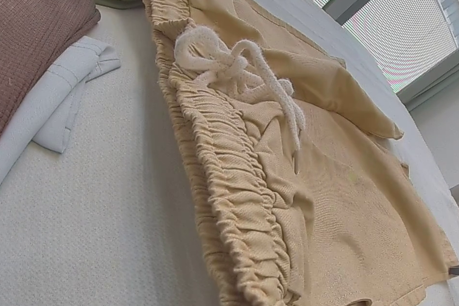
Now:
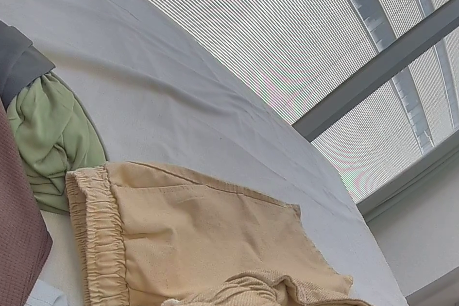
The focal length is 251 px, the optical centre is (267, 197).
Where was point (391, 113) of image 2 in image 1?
[423, 2]
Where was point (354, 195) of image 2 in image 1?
[389, 88]
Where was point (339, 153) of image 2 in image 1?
[371, 40]
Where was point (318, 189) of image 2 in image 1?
[355, 62]
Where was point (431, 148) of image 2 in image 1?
out of view
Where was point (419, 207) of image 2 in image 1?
[458, 100]
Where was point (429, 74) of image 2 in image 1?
out of view
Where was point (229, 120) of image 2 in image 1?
out of view
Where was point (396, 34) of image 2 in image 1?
out of view
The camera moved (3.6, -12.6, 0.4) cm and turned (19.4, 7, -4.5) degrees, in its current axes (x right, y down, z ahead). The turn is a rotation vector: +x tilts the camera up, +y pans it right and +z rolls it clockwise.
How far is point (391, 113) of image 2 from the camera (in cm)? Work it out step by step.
In image 1: (423, 2)
Lens distortion: too large to triangulate
Depth by eye ≈ 156.8 cm
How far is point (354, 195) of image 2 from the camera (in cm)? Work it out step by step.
In image 1: (389, 88)
Lens distortion: too large to triangulate
Depth by eye ≈ 209.7 cm
